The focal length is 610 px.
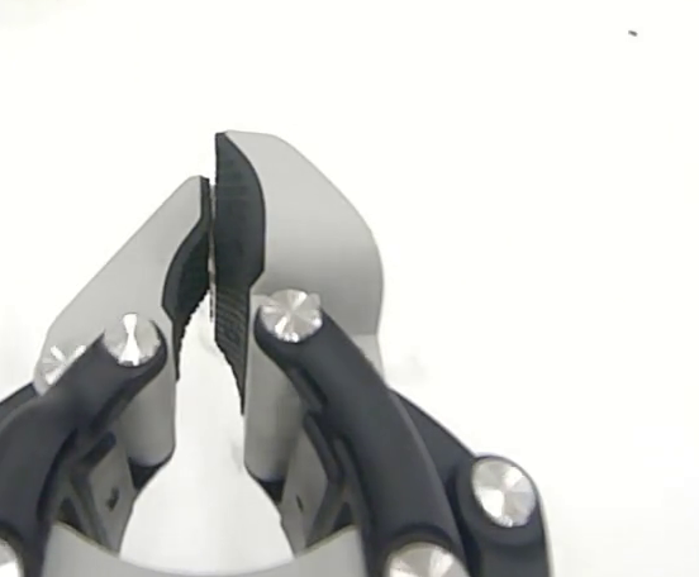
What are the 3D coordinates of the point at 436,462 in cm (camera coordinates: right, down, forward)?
(1.0, 2.1, 8.6)

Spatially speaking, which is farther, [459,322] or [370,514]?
[459,322]

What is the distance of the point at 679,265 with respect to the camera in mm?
260

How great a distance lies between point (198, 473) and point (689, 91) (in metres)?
0.26

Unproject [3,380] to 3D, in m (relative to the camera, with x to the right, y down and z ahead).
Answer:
(-0.118, 0.035, 0.199)

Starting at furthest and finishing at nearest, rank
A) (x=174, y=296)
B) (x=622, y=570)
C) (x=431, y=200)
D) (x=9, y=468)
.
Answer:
(x=431, y=200), (x=622, y=570), (x=174, y=296), (x=9, y=468)

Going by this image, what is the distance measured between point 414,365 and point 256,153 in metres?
0.14

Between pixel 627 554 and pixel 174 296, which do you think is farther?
pixel 627 554

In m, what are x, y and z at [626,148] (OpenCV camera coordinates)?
(0.112, -0.059, 0.279)

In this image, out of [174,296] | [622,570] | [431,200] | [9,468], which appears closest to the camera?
[9,468]

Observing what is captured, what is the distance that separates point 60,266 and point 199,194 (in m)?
0.13

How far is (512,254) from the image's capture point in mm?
249

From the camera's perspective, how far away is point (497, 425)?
223 millimetres

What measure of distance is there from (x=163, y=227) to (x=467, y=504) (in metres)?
0.06

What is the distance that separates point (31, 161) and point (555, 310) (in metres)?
0.21

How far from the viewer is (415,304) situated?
9.25 inches

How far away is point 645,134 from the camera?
0.931 ft

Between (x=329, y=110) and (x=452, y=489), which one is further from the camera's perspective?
(x=329, y=110)

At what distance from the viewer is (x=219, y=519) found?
0.20 meters

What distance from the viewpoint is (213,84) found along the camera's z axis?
0.26 m

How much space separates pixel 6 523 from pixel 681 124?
0.30 metres

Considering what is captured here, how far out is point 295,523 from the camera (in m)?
0.10

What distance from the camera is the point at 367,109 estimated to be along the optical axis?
0.27m
